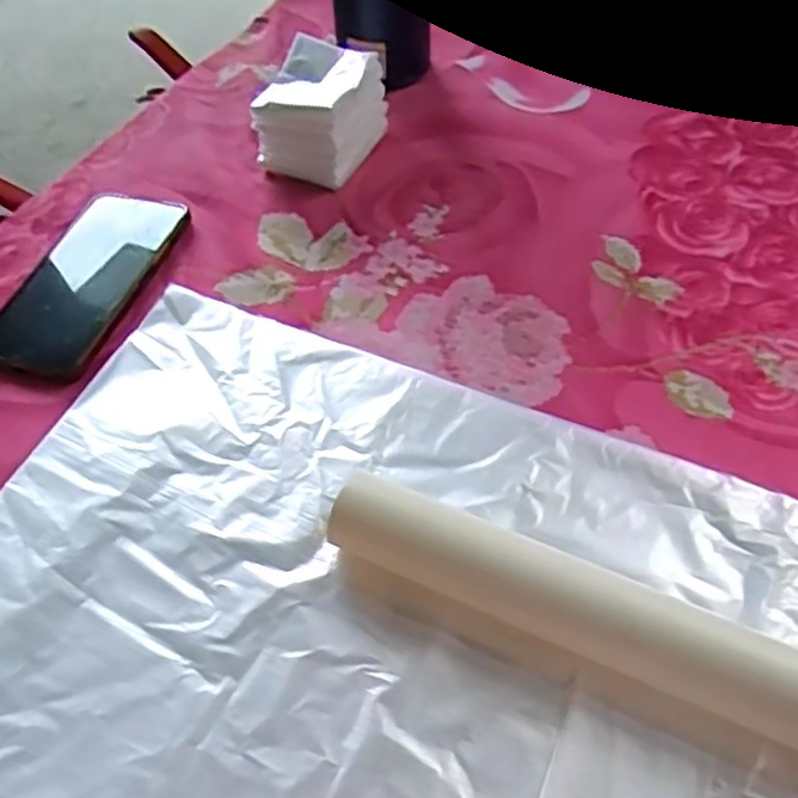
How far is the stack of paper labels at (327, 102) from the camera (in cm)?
55.1
